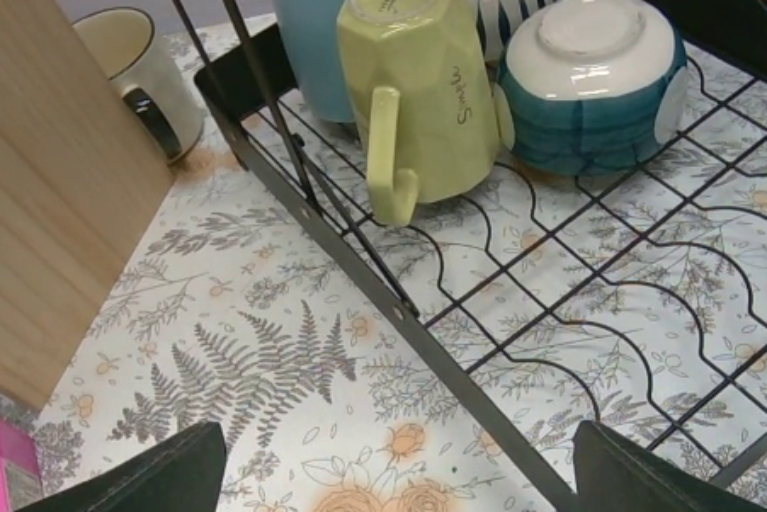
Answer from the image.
1. If a sheet were pulled sideways across the picture so it covered the cream mug near (119, 38) before the yellow mug near (407, 29), which side would it come from, left or right?
1. right
2. left
2
2. With a barrier placed midway between the yellow mug near (407, 29) and the cream mug near (119, 38), which side of it in the image, right or left, would the arm reach to grab the cream mug near (119, 38)?
1. right
2. left
2
